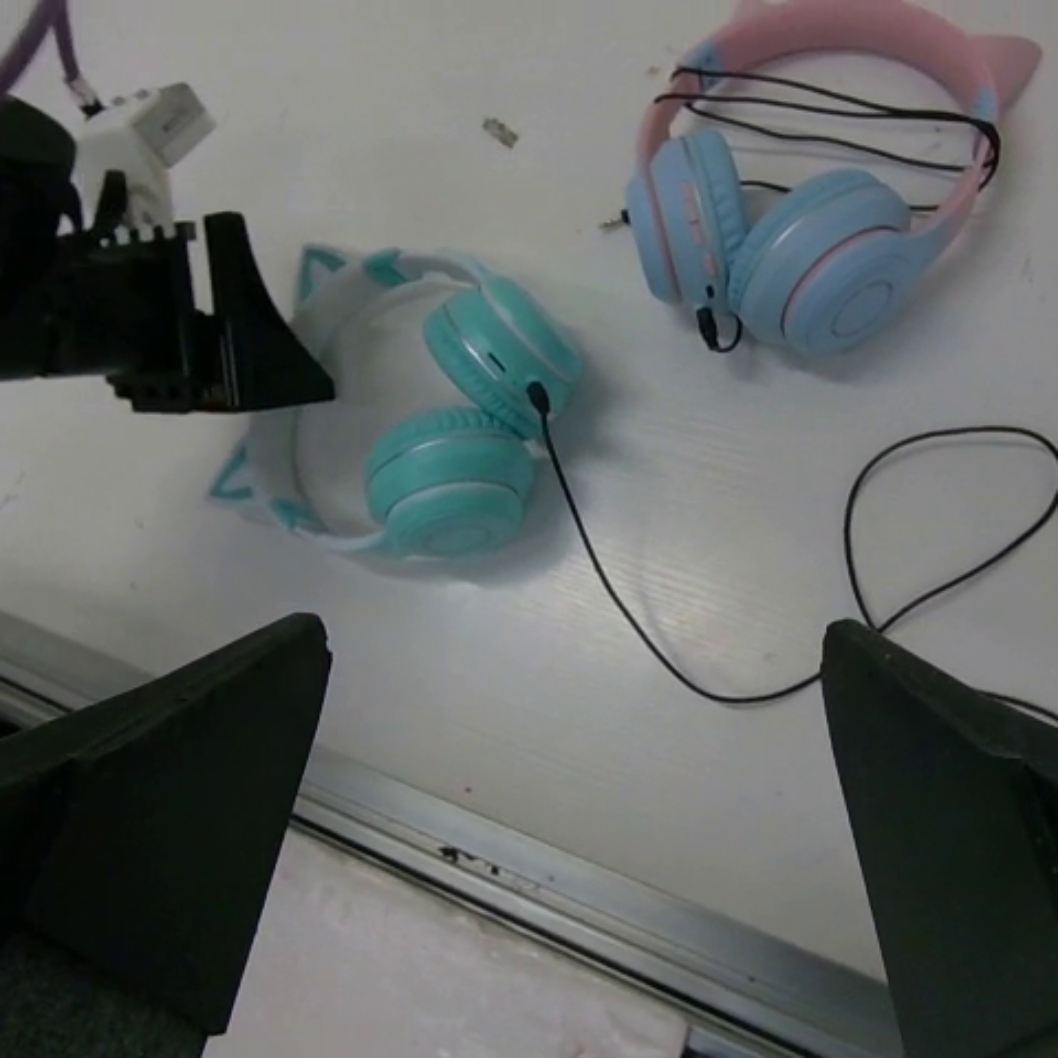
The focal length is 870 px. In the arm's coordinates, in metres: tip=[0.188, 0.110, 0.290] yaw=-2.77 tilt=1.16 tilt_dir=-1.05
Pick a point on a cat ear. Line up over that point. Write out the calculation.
Cat ear: at (1012, 56)
Where the gripper would land: (782, 715)
Gap right in the image ~ 0.135 m
Gap up in the image ~ 0.330 m
Image right, in the arm's axes = (cos(yaw), sin(yaw)) = (cos(-2.77), sin(-2.77)) = (-0.932, -0.363)
Image up, in the arm's axes = (-sin(yaw), cos(yaw)) = (0.363, -0.932)
Move = gap right * image right + gap up * image up = 0.135 * (-0.932, -0.363) + 0.330 * (0.363, -0.932) = (-0.006, -0.357) m
New position = tip + move = (0.188, 0.110) + (-0.006, -0.357) = (0.182, -0.247) m
Distance to move = sqrt((-0.006)**2 + (-0.357)**2) = 0.357 m
Lined up already (within 0.02 m)? 0.357 >= 0.02, so no
